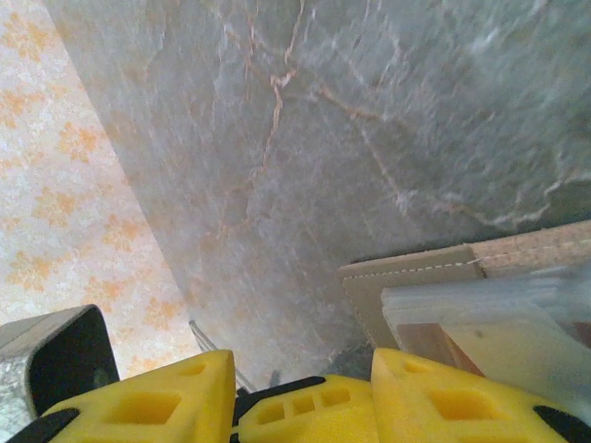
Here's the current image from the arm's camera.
The distance from the camera to the peach patterned wall near (45,138) is 51.9 centimetres.
For the spot at pixel (228,360) versus the spot at pixel (101,166), closer to the camera is the spot at pixel (228,360).
Of the spot at pixel (90,273) and the spot at pixel (508,246), the camera is closer to the spot at pixel (508,246).
